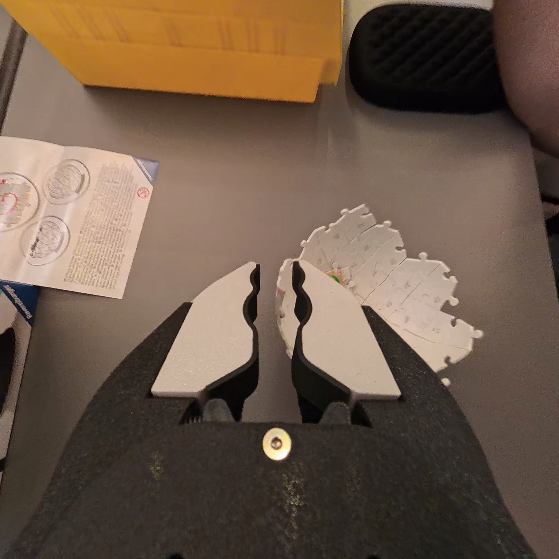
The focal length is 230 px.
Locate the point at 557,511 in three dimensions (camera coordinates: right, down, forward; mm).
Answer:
(232, 194, 196)

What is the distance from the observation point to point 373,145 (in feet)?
0.840

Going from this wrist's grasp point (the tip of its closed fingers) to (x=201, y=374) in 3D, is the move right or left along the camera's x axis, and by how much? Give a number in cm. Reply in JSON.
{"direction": "left", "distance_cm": 2.1}

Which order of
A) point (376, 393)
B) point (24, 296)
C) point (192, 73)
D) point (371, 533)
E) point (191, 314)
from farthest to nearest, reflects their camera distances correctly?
1. point (192, 73)
2. point (24, 296)
3. point (191, 314)
4. point (376, 393)
5. point (371, 533)

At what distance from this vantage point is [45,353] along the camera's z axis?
0.705 feet

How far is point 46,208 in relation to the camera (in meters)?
0.238

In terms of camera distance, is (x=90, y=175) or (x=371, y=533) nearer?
(x=371, y=533)

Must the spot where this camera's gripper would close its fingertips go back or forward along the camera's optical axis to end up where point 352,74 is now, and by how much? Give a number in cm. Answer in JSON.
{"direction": "forward", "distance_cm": 12.1}

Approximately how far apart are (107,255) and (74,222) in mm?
49

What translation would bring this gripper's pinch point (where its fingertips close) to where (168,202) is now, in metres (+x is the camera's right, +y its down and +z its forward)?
(-0.114, -0.071, 0.099)

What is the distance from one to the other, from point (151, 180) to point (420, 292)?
0.275 meters

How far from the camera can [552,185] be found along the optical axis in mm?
367

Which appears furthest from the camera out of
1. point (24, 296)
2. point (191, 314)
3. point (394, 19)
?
point (394, 19)

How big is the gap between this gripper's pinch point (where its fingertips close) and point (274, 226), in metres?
0.106

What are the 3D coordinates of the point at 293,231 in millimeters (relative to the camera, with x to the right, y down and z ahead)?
(14, -48, 238)

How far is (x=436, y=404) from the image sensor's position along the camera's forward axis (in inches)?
2.41

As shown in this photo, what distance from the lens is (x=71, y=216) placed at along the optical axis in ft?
0.773

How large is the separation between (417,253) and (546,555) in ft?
0.872

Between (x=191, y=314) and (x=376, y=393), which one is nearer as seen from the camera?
(x=376, y=393)

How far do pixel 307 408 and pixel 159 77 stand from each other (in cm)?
35.9

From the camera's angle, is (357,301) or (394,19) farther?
(394,19)

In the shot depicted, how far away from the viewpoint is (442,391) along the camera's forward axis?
64 mm

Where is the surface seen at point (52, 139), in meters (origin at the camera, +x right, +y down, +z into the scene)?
(-0.246, -0.151, 0.254)

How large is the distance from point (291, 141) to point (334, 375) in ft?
0.852

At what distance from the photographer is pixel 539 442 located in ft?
0.673

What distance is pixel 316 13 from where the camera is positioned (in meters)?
0.176

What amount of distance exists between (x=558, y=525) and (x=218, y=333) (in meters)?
0.332
